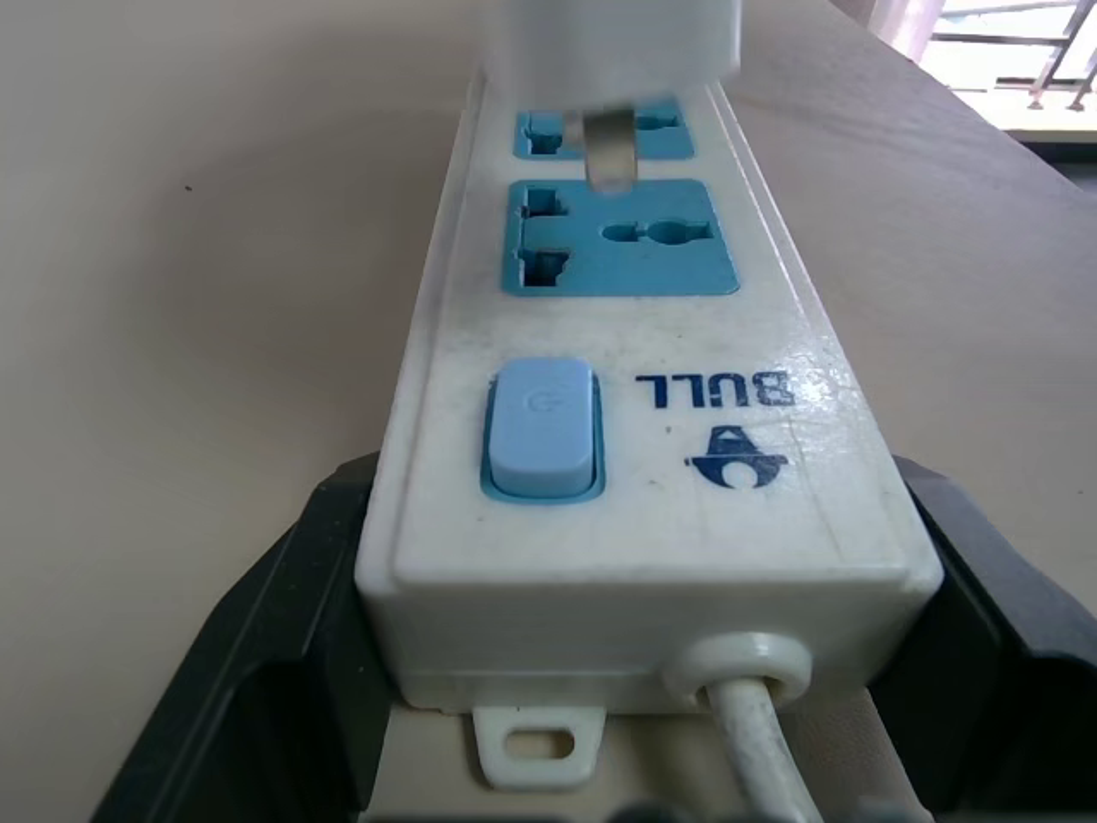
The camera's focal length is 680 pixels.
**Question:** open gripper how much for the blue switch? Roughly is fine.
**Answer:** approximately 11 millimeters

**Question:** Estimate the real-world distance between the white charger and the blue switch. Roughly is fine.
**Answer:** approximately 39 millimeters

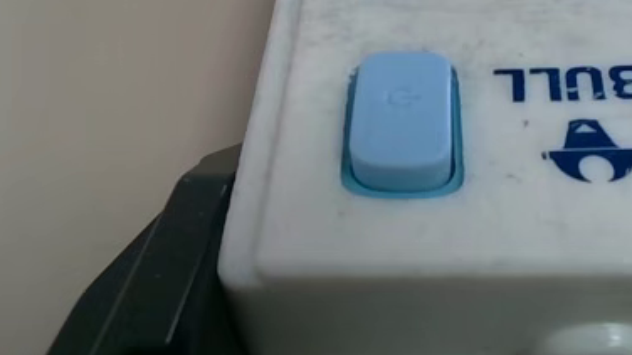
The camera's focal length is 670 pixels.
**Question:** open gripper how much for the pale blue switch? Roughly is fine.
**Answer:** approximately 11 millimeters

